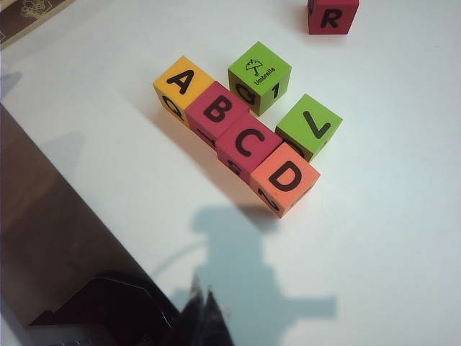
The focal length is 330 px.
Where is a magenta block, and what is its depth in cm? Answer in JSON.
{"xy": [247, 142], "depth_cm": 34.0}
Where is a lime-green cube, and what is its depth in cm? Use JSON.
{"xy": [260, 73], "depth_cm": 36.5}
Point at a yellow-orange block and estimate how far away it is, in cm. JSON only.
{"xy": [184, 81], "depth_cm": 36.4}
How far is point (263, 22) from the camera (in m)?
0.447
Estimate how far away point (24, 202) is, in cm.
118.5
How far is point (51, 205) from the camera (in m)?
1.176
